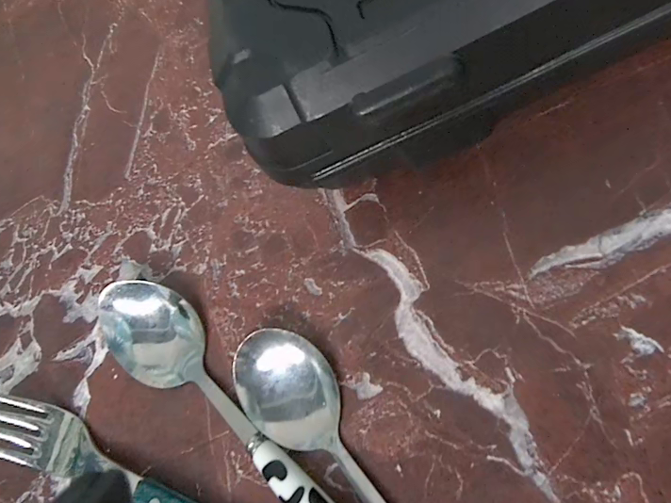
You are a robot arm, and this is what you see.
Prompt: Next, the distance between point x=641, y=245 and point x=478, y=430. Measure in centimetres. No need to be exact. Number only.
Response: 9

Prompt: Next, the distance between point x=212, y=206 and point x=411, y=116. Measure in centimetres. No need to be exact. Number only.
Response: 13

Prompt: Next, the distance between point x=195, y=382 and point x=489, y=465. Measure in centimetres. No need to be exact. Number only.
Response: 13

